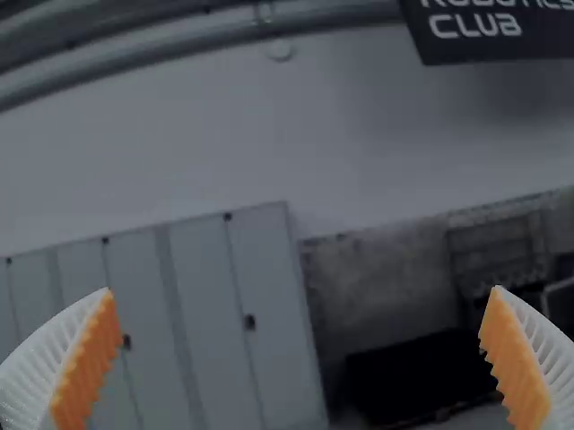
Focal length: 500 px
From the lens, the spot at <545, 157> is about 4.5 m away.
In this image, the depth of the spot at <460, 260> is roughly 4.3 m.
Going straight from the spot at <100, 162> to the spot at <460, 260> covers 3.5 m.
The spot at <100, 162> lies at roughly 4.3 m from the camera.
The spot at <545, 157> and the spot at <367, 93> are 2.0 m apart.
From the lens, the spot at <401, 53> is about 4.6 m away.
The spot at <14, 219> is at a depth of 4.2 m.
